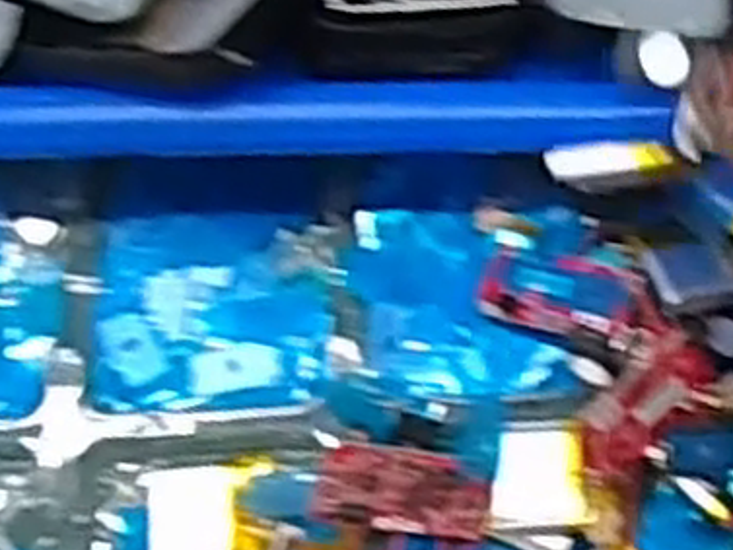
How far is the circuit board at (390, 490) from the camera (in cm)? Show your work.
Endpoints: (315, 482), (490, 501)
True size ~ 3.0 cm
Size in the image = sqrt((490 - 315)**2 + (501 - 482)**2) = 176 px
Focal length ~ 1440 px
Depth = focal length * true size / size in the image = 1440 * 3.0 / 176 = 24.5 cm
